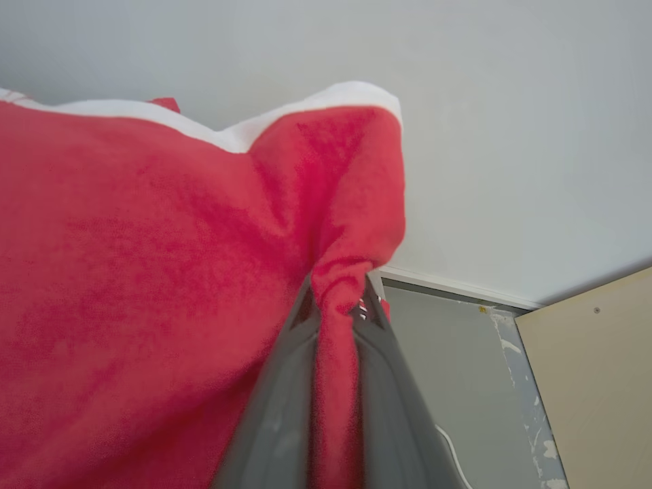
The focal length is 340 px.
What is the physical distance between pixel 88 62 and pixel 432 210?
419mm

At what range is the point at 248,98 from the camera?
35.2 centimetres

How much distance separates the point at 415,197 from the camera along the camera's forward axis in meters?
0.462

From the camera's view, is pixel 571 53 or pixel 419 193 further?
pixel 419 193

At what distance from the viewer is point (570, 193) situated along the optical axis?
45.1cm

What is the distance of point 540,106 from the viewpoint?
0.356 meters

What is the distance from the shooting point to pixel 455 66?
0.326 meters

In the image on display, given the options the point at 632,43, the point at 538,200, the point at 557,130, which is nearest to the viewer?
the point at 632,43

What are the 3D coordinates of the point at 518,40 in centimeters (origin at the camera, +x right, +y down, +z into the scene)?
(17.7, -18.8, 30.5)

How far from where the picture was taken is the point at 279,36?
12.09 inches

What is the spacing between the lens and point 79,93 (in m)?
0.345

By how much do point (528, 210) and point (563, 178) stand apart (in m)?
0.065

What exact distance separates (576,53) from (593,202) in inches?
9.81

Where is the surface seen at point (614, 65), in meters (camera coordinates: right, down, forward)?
(0.287, -0.179, 0.316)

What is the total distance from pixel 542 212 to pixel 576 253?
16.2cm

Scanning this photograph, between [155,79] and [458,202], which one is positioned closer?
[155,79]

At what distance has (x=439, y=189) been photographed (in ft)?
1.476

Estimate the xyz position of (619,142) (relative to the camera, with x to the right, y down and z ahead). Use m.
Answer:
(0.357, -0.126, 0.384)

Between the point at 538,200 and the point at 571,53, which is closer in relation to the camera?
the point at 571,53

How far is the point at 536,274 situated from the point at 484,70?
0.450m

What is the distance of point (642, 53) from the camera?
11.98 inches

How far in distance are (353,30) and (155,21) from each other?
6.58 inches

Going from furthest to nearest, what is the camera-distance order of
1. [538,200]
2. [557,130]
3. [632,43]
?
[538,200] → [557,130] → [632,43]
